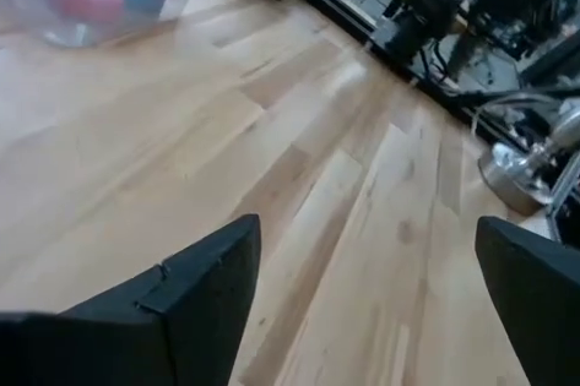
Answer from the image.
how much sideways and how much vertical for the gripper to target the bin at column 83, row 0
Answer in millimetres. Left by 214 mm and up by 75 mm
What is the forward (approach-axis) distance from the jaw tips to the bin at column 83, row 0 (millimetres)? Approximately 251 mm
